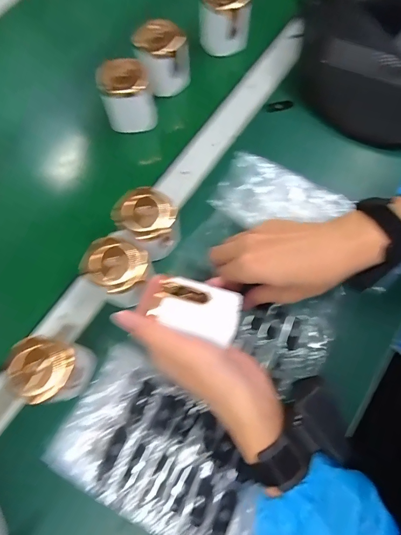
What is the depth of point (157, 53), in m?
0.451
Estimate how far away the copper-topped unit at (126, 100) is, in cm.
45.9
